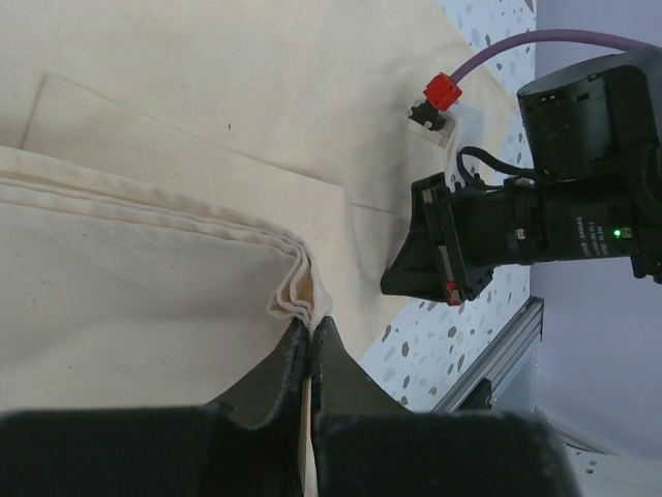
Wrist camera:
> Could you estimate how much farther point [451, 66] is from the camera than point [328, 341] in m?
About 0.278 m.
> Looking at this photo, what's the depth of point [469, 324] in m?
About 0.551 m.
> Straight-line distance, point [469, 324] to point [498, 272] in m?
About 0.089 m.
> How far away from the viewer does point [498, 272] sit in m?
About 0.577 m.
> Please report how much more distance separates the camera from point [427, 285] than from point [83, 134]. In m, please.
About 0.152 m.
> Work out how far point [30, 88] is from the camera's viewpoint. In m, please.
About 0.179 m.
